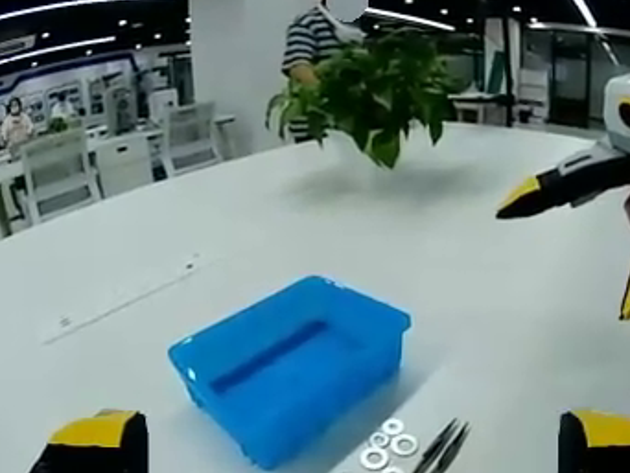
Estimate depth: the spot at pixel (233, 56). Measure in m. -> 3.121m
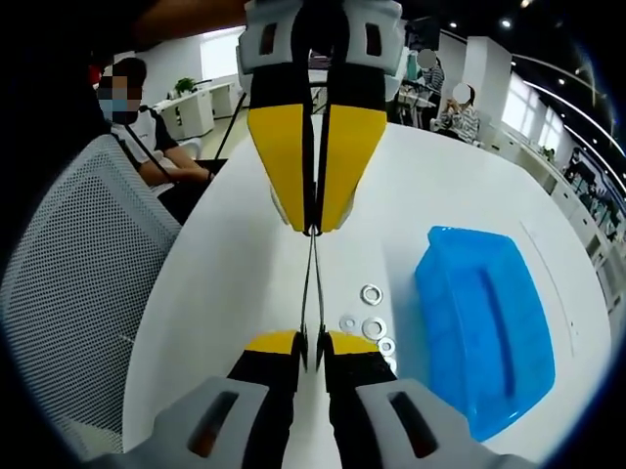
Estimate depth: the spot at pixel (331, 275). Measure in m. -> 0.182m
